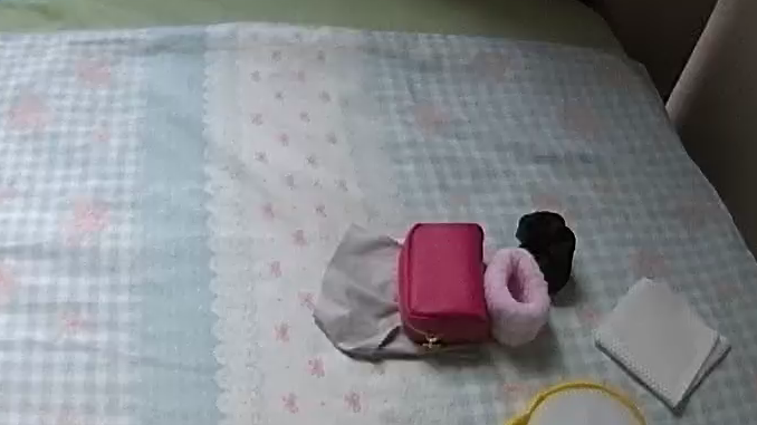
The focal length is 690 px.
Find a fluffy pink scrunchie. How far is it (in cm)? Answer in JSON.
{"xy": [518, 298], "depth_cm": 55.7}
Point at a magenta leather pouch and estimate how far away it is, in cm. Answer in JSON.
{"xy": [443, 308], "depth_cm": 53.1}
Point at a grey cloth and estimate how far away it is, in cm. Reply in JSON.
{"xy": [356, 308], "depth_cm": 56.4}
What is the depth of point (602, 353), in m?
0.570
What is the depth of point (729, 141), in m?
0.894
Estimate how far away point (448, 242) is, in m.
0.572
